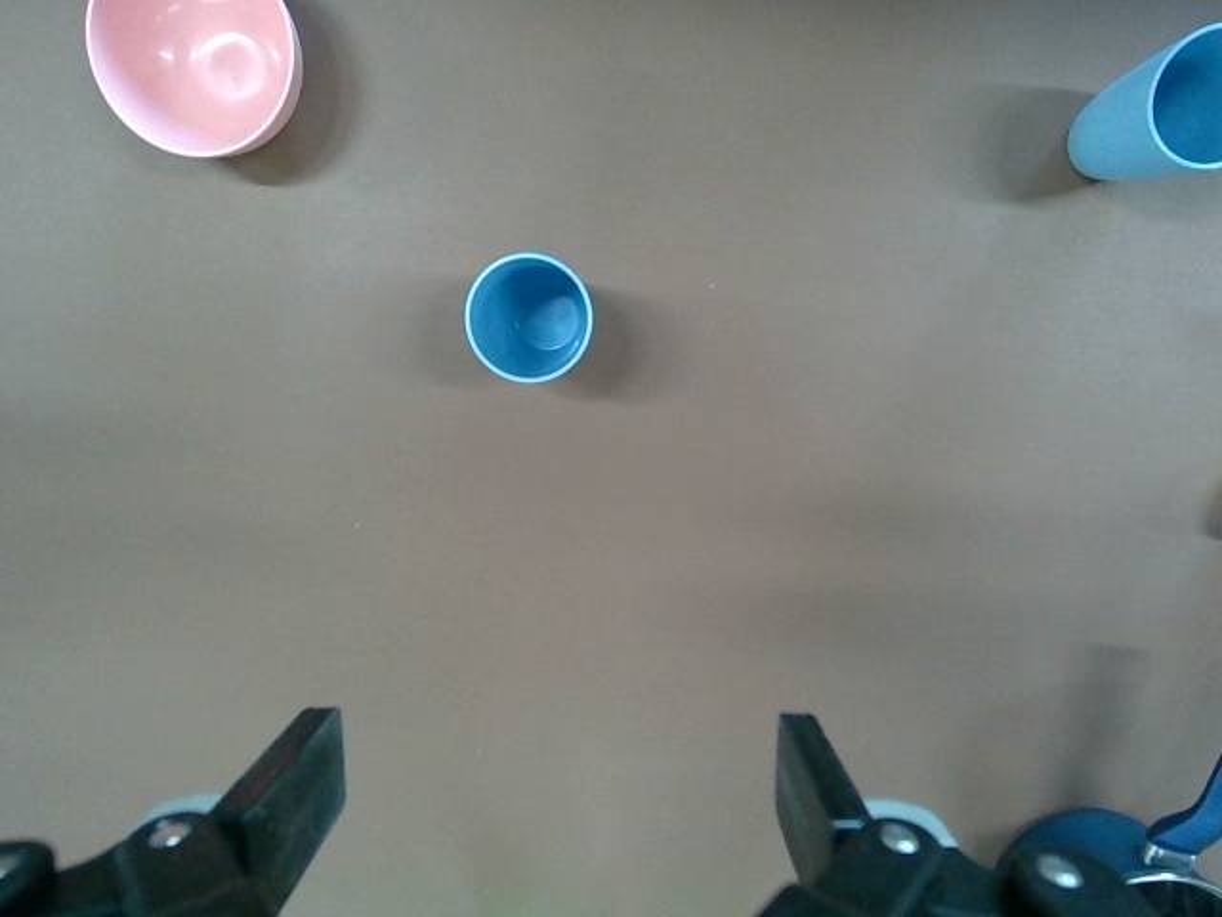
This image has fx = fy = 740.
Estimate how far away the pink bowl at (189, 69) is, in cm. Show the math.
Physical size ≈ 13.4 cm
Edges: (96, 79), (300, 79)
Size in pixels = 300 − 96 = 204 px
Depth = focal length × physical size / size in pixels = 740 × 13.4 / 204 = 48.6 cm
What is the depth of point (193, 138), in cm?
50.5
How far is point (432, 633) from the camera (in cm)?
61.5
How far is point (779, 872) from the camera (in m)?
0.656
